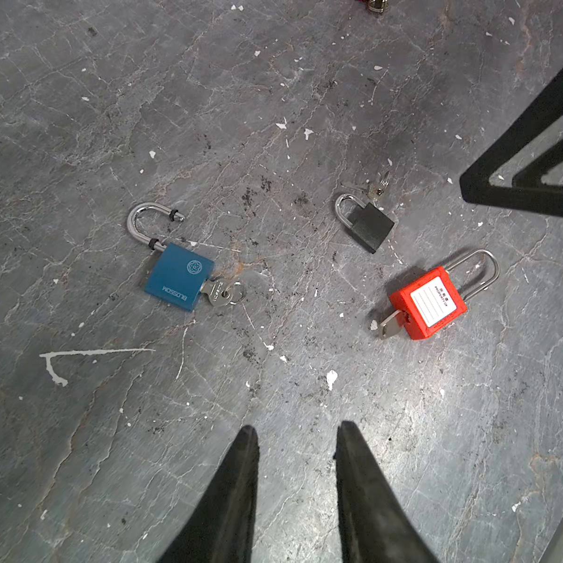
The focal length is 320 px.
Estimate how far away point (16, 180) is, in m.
0.229
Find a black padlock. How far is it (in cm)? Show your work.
Pixel: (371, 227)
Endpoints: (337, 197), (384, 239)
Size in the image = sqrt((384 - 337)^2 + (239 - 197)^2) = 63 px
Real size: about 5.3 cm
Distance = focal length * real size / size in the image = 320 * 5.3 / 63 = 26.9 cm
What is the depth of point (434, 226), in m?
0.286
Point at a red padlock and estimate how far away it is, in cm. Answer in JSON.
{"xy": [428, 303], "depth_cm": 24.3}
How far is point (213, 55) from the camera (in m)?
0.289
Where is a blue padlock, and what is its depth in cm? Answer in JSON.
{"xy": [181, 272], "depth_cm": 22.0}
